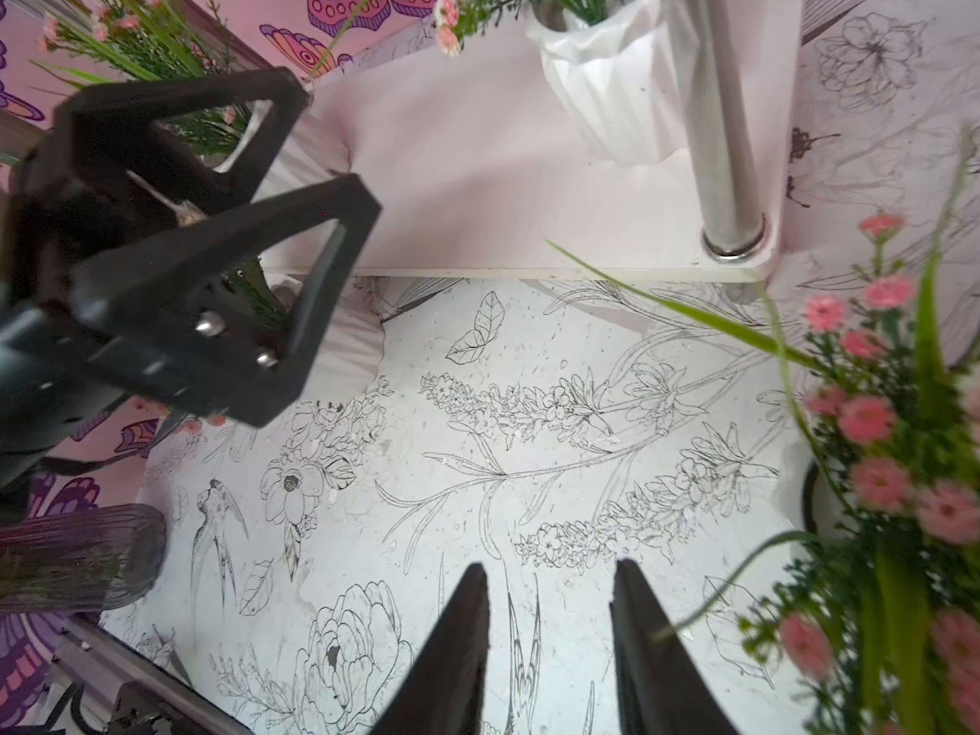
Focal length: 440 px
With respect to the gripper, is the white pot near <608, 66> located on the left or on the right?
right
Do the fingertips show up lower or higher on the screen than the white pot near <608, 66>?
lower
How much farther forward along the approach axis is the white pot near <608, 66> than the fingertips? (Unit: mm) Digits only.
162
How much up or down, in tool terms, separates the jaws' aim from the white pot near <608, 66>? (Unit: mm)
up by 103
